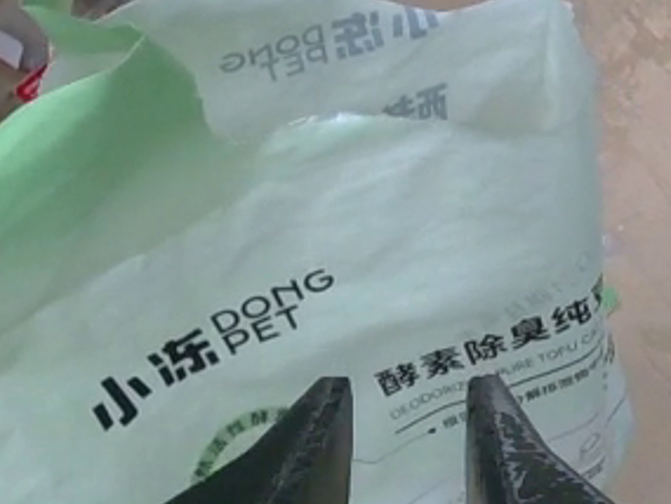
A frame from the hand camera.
### The point at (349,151) or the point at (483,413), which one's closer?
the point at (483,413)

### How far from the camera would you say the point at (57,389) is?
23 cm

### Give me the depth of the point at (359,460).
28 cm

### how far the point at (662,366) from the point at (483,413)
37 cm

